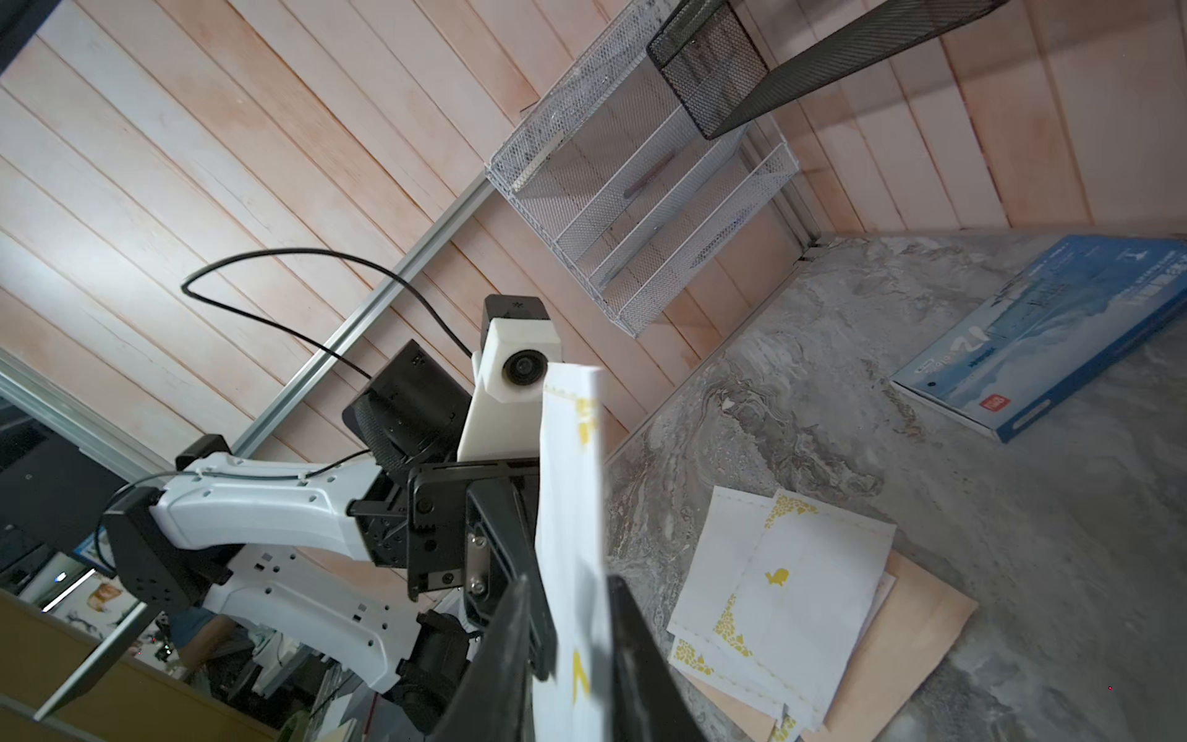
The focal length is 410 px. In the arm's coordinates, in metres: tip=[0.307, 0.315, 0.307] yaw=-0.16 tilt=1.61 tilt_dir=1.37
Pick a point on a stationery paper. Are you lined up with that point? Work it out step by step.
Stationery paper: pixel (793, 614)
Going straight down, the gripper lands: below the picture
Offset right in the picture ≈ -0.013 m
Offset up in the picture ≈ 0.168 m
Picture right, in the arm's axes = (cos(yaw), sin(yaw)) = (cos(-0.16), sin(-0.16)) = (0.987, -0.159)
Picture up, in the arm's axes = (-sin(yaw), cos(yaw)) = (0.159, 0.987)
Move = offset right × picture right + offset up × picture up = -0.013 × (0.987, -0.159) + 0.168 × (0.159, 0.987) = (0.014, 0.168) m
New position = tip + move = (0.307, 0.315) + (0.014, 0.168) = (0.321, 0.483) m
Distance to move = √(0.014² + 0.168²) = 0.169 m
Lined up (within 0.02 m)? 0.169 ≥ 0.02, so no
